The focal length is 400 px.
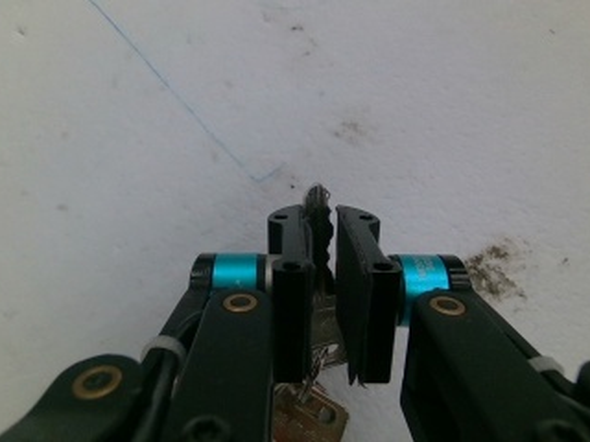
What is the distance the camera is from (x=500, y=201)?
151 millimetres

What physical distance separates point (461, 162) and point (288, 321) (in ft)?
0.359

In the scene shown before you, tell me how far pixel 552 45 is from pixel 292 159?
0.127m

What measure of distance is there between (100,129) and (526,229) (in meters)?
0.166

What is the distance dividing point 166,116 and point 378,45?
0.313 ft

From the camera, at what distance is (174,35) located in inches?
6.79

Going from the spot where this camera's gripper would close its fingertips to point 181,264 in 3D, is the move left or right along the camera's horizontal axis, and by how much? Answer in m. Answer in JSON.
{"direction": "left", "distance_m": 0.046}

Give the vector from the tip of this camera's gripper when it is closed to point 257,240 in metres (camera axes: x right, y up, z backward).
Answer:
(-0.020, 0.001, -0.029)

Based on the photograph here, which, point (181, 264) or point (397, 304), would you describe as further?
point (181, 264)

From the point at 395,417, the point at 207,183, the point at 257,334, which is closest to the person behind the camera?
the point at 257,334

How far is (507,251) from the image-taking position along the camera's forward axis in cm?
14.5

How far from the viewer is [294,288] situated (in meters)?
0.078

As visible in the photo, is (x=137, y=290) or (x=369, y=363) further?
(x=137, y=290)

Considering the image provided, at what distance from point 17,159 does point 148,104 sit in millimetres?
54

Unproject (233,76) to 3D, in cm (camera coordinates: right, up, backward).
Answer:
(-2.6, 6.0, -16.6)

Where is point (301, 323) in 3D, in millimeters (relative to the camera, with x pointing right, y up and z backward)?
(1, -20, -79)

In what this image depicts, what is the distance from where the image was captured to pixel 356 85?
0.546 feet

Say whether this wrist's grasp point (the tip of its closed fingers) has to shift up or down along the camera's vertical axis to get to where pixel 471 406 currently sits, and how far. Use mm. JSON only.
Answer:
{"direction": "down", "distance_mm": 16}

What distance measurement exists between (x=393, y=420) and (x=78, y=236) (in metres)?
0.124

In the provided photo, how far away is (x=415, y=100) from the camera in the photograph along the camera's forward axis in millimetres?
165

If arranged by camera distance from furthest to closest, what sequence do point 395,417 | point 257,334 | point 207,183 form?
1. point 207,183
2. point 395,417
3. point 257,334

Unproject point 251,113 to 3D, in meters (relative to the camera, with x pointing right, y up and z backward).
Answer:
(-0.018, 0.043, -0.161)

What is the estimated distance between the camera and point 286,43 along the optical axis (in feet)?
0.568

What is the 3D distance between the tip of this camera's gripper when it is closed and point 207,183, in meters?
0.057

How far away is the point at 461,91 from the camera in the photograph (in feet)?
0.549

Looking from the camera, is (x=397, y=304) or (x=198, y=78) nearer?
(x=397, y=304)

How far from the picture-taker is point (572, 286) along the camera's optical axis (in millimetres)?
141
